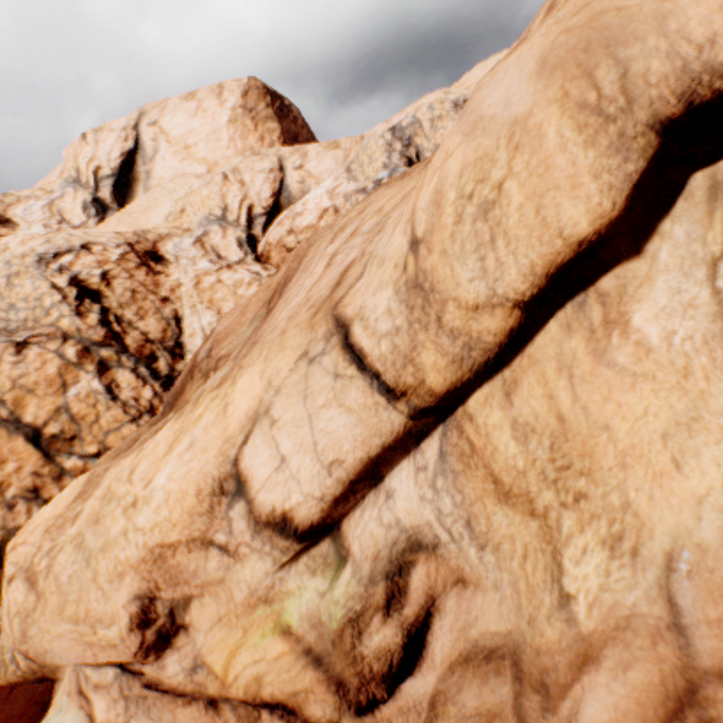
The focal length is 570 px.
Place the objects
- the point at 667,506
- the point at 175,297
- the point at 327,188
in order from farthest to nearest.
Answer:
the point at 327,188 > the point at 175,297 > the point at 667,506

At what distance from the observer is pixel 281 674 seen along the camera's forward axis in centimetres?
804

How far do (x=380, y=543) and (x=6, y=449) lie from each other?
105 ft

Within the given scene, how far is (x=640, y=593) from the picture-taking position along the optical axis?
566 centimetres

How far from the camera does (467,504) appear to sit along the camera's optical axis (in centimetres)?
684

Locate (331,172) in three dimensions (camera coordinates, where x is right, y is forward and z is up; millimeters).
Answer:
(-2309, 44232, 15389)

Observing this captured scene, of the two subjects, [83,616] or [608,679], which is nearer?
[608,679]

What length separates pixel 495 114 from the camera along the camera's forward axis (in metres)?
6.26

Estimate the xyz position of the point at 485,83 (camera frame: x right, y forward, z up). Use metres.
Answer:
(1.68, 7.11, 3.77)

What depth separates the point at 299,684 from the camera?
7.98 meters

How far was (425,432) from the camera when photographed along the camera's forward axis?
7297 mm

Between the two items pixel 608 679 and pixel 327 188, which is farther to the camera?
pixel 327 188

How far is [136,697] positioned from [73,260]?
1256 inches

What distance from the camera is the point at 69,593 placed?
27.7 feet

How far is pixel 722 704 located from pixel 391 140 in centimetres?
3970

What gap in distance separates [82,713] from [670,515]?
31.6ft

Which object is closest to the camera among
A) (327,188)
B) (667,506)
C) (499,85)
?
(667,506)

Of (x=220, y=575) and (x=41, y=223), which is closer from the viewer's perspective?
(x=220, y=575)

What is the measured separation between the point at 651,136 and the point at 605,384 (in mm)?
2613

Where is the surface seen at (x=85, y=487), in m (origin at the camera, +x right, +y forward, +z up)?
(-3.91, 8.84, -1.72)

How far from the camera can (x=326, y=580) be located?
7.57 metres

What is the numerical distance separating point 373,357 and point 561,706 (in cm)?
412

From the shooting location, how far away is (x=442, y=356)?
6549 mm
